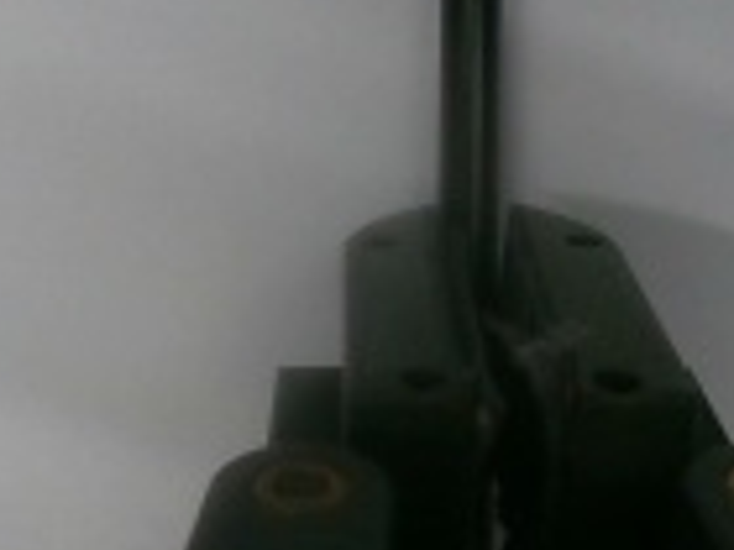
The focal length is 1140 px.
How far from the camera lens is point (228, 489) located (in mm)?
72

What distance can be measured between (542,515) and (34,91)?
0.071 m

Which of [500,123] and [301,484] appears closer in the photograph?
[301,484]

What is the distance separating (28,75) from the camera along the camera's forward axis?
117 millimetres

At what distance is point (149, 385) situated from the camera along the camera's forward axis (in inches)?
4.52

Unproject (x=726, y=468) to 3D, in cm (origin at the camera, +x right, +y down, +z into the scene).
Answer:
(2.3, 1.3, 7.4)

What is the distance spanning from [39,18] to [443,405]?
2.64 inches

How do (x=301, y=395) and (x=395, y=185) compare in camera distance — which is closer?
(x=301, y=395)

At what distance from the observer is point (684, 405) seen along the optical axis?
0.074 m

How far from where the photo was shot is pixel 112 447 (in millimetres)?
115

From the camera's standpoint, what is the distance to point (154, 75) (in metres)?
0.116

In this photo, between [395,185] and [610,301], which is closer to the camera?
[610,301]

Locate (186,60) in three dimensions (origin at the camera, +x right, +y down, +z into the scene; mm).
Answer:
(-19, -22, 116)

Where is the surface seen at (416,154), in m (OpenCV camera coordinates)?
(0.005, -0.012, 0.114)

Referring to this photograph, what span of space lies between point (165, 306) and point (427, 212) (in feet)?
0.092

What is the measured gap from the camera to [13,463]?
0.116 m

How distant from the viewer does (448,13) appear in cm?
11.4

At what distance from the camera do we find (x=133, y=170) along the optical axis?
116 millimetres

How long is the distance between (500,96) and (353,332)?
4.0cm
